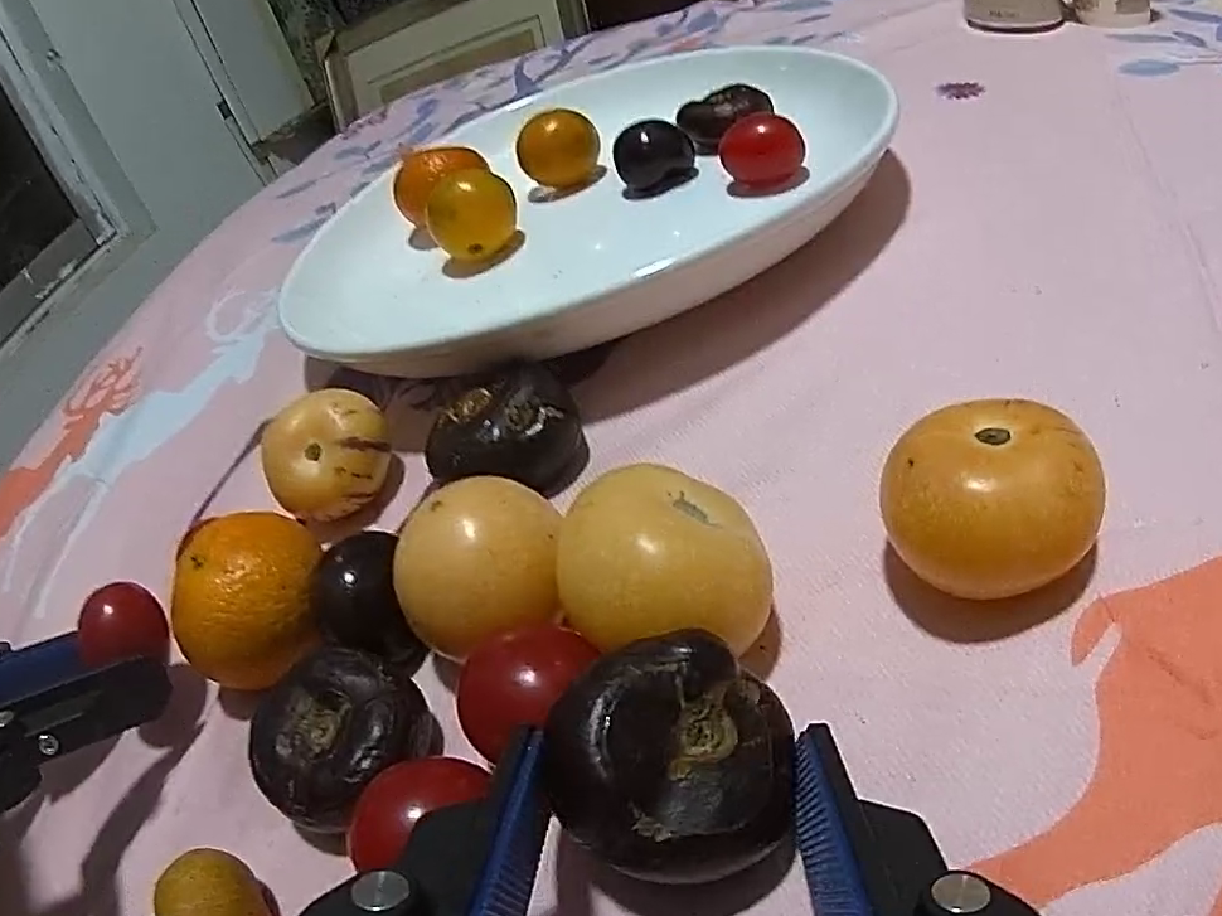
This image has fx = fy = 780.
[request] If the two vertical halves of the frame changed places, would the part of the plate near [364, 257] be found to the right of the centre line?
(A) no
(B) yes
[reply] (B)
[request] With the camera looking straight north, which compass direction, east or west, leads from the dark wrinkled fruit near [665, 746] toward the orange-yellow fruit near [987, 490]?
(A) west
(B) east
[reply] (B)
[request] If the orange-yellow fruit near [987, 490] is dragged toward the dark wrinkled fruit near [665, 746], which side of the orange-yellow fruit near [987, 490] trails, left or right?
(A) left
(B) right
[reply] (B)
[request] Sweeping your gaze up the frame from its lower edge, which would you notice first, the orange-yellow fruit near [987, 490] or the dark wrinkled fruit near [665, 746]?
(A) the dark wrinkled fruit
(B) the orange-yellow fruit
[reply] (A)
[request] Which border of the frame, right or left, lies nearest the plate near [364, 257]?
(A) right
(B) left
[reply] (B)
